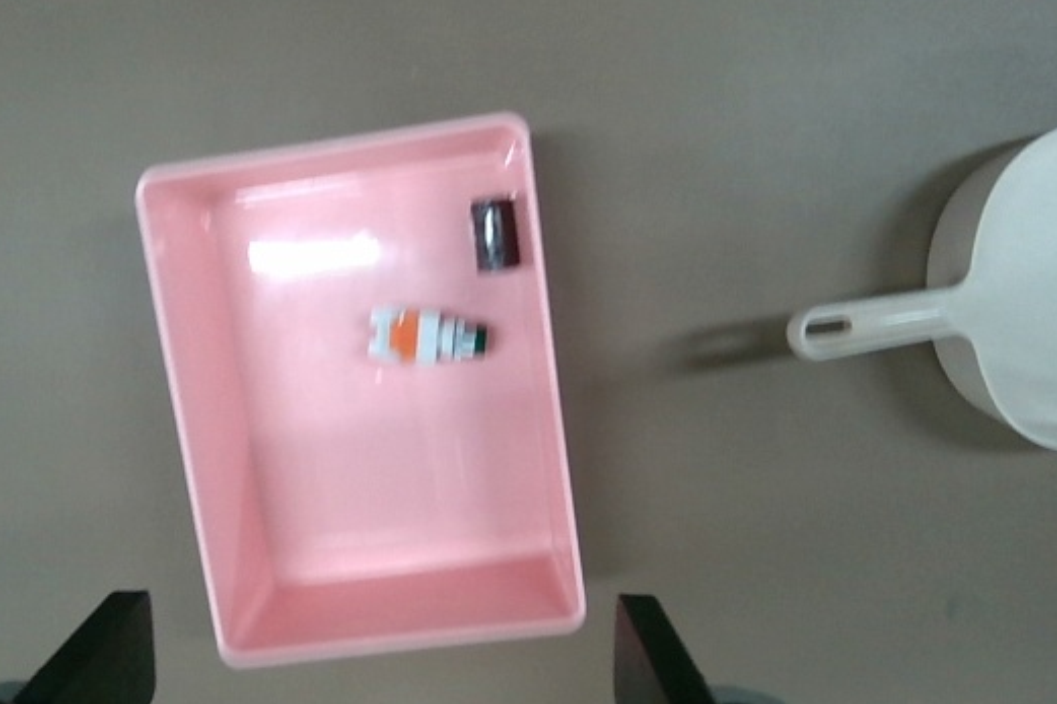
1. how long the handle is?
0.11 m.
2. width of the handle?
0.04 m.
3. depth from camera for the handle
0.57 m.
